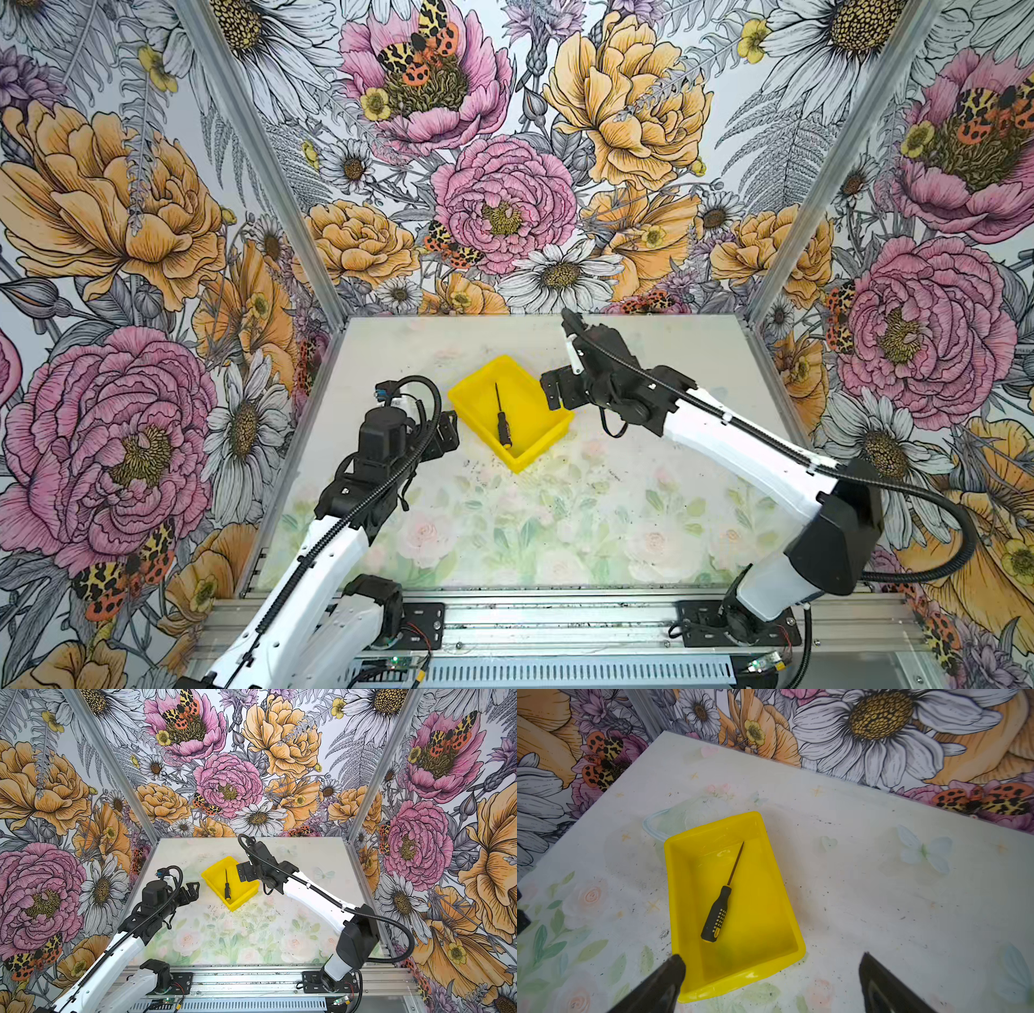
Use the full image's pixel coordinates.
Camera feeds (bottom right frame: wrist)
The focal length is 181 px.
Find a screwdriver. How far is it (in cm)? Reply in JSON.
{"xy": [722, 902], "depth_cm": 32.9}
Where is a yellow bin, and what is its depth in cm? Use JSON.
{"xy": [672, 884], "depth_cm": 29.5}
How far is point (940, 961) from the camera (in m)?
0.29
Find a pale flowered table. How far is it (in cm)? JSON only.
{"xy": [880, 899], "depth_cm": 33.5}
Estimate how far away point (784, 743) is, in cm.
46.6
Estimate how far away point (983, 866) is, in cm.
34.6
